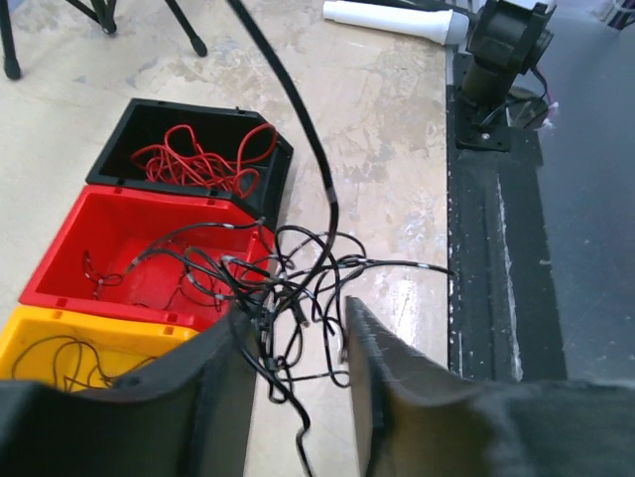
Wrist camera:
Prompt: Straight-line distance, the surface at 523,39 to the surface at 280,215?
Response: 33.7 centimetres.

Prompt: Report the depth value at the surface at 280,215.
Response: 44.5 centimetres.

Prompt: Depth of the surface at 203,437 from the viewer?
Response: 7.3 centimetres.

